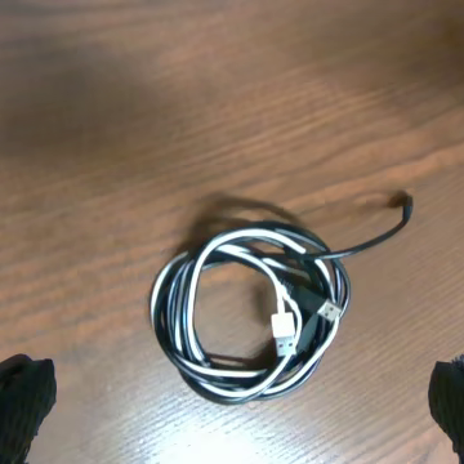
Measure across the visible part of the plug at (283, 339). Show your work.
Physical size ≈ 2.7 cm
Opposite edges: (282, 313), (285, 355)
Size in the image = √((285 − 282)² + (355 − 313)²) = 42 px
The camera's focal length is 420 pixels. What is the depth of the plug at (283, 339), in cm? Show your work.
Depth = focal length × physical size ÷ size in the image = 420 × 2.7 ÷ 42 = 27.0 cm
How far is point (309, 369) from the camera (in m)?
0.277
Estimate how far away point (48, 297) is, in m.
0.261
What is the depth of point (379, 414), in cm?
30.8
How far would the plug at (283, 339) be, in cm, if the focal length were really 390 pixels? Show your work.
Depth = focal length × physical size ÷ size in the image = 390 × 2.7 ÷ 42 = 25.1 cm
